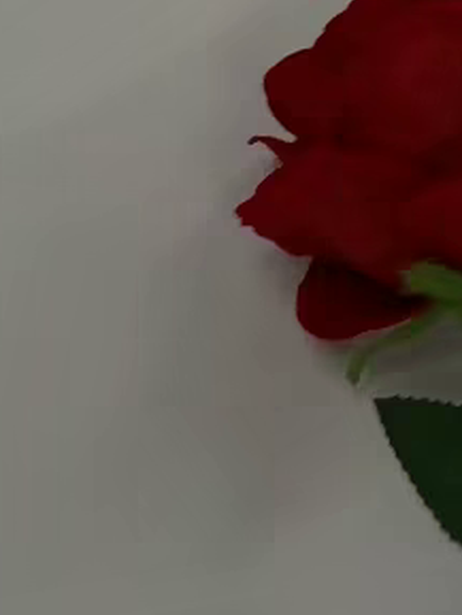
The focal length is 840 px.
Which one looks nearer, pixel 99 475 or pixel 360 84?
pixel 360 84

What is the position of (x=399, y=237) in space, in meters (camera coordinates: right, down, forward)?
(0.033, -0.014, 0.163)

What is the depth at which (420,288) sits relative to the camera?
162 millimetres

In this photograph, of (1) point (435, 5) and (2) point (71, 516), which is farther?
(2) point (71, 516)

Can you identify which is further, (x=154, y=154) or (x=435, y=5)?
(x=154, y=154)

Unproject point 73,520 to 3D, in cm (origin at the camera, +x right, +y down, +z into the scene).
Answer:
(-3.6, 4.8, 19.2)

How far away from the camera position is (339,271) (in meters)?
0.204

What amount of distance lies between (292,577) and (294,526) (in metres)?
0.011

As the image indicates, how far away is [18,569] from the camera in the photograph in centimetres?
18.8

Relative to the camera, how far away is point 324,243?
0.190 metres

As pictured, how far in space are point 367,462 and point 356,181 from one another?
77 mm

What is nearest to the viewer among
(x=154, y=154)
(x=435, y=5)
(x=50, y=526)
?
(x=435, y=5)

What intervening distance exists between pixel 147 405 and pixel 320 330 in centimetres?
4.5

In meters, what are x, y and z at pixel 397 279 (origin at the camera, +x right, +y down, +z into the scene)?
(0.035, -0.006, 0.175)

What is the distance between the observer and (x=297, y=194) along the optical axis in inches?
6.74

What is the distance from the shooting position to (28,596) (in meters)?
0.187

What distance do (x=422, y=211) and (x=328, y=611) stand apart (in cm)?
9.7

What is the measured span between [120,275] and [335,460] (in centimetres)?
6.9

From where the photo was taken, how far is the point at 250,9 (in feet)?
0.748

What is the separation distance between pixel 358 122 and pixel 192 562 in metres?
0.105

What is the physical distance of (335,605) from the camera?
0.642 feet

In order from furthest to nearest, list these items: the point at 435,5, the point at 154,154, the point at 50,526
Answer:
1. the point at 154,154
2. the point at 50,526
3. the point at 435,5

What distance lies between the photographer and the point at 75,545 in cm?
19.0
